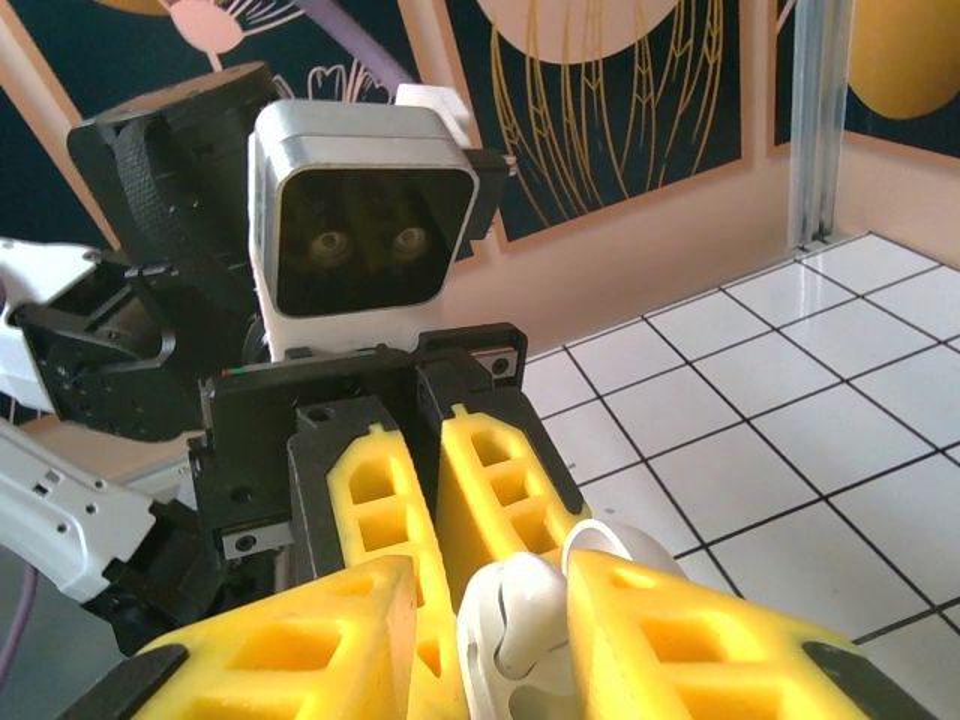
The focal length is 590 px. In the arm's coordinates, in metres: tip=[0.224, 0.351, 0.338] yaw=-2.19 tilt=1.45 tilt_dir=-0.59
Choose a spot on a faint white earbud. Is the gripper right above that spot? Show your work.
Faint white earbud: pixel (531, 584)
Going straight down, the gripper lands at: (500, 603)
Error right in the picture: about 0.006 m
Error up in the picture: about 0.002 m
Picture right, in the arm's axes = (cos(yaw), sin(yaw)) = (cos(-2.19), sin(-2.19)) = (-0.580, -0.814)
Picture up, in the arm's axes = (-sin(yaw), cos(yaw)) = (0.814, -0.580)
Move = error right * picture right + error up * picture up = 0.006 * (-0.580, -0.814) + 0.002 * (0.814, -0.580) = (-0.002, -0.006) m
New position = tip + move = (0.224, 0.351) + (-0.002, -0.006) = (0.222, 0.345) m
Length of the move = sqrt((-0.002)^2 + (-0.006)^2) = 0.006 m
Lined up (within 0.02 m)? 0.006 < 0.02, so yes
